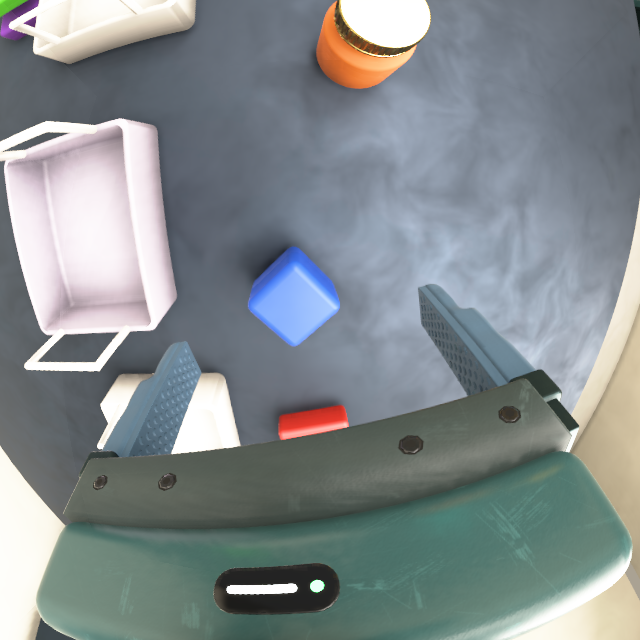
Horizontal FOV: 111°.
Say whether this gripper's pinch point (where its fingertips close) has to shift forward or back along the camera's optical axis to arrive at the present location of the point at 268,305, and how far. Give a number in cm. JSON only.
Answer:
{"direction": "forward", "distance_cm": 7.2}

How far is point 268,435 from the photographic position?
1.146 feet

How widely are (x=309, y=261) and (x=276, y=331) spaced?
0.06 meters

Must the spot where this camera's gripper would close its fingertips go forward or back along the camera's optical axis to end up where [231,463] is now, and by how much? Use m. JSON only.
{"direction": "back", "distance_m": 0.091}

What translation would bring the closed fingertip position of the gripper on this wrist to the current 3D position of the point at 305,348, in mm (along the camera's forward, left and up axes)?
(149, 5, -20)

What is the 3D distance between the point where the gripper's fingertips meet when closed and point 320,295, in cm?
7.6

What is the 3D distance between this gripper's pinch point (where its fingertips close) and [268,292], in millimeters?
78

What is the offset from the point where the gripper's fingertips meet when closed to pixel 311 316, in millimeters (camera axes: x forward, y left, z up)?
(79, -2, 8)

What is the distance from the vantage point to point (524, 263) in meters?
0.28

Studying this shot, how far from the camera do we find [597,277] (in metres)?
0.30

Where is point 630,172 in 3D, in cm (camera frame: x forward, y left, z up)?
(23.7, -36.4, 17.3)

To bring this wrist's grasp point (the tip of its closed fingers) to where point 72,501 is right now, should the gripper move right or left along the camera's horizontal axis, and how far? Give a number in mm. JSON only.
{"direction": "left", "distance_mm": 51}

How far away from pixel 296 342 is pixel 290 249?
70mm

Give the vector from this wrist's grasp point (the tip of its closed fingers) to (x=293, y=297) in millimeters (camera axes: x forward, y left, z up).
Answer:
(71, 10, 21)

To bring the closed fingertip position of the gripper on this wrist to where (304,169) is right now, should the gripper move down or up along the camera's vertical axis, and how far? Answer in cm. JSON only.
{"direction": "up", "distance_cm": 11.9}

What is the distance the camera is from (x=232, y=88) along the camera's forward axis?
19.7 centimetres

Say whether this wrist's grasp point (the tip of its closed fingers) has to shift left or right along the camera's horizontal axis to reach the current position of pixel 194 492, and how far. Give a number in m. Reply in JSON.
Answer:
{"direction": "left", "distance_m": 0.017}

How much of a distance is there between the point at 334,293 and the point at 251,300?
6.0 centimetres

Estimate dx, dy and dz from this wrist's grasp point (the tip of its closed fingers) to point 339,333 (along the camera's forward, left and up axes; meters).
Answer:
(0.145, -0.025, -0.006)

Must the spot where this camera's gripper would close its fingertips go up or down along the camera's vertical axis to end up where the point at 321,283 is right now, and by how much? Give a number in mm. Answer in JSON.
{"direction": "up", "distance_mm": 31}
